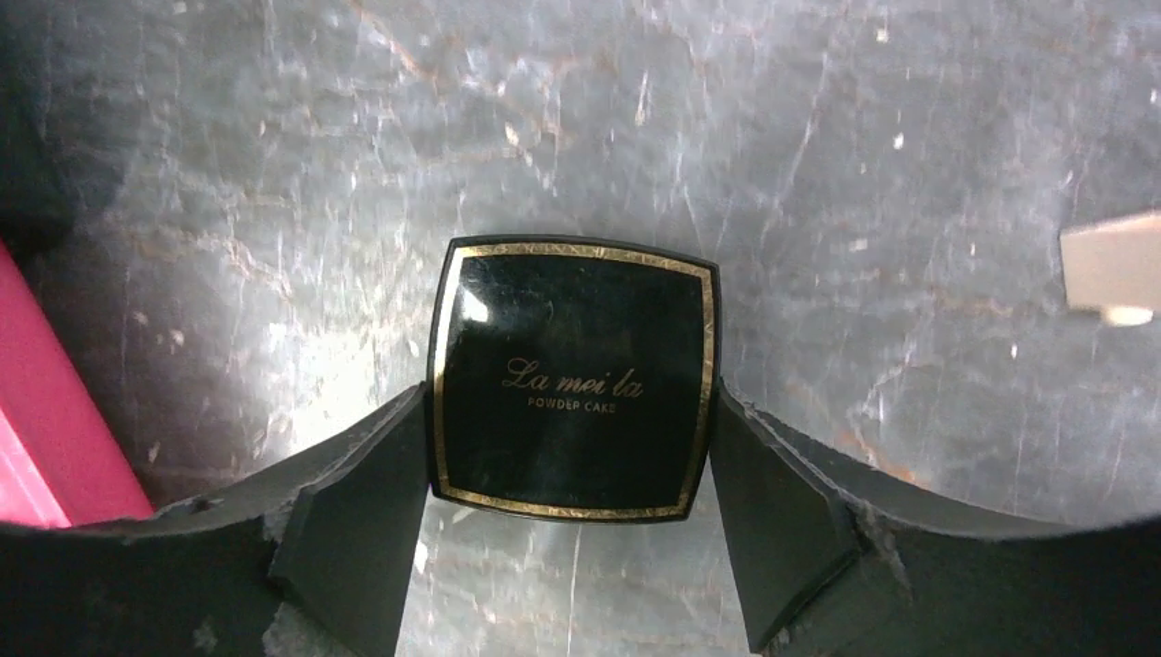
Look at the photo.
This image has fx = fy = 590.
If I'm looking through this camera, how far away is the black compact at (574, 356)?
Somewhere near 13.2 cm.
Grasp planning: width of the black compact at (574, 356)?
6.5 cm
